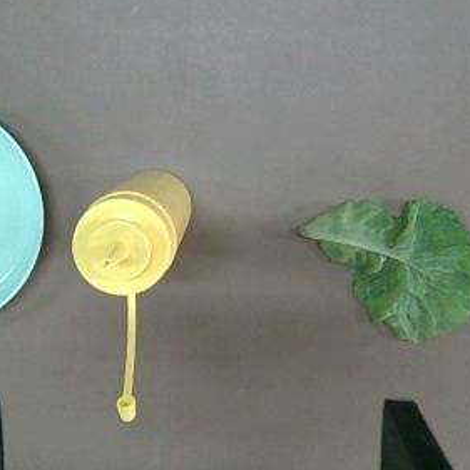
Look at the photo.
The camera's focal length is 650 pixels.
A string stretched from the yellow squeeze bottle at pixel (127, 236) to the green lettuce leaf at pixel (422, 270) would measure 0.275m.
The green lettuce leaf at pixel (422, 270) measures 0.139m across.
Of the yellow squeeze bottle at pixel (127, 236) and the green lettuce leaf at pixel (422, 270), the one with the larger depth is the green lettuce leaf.
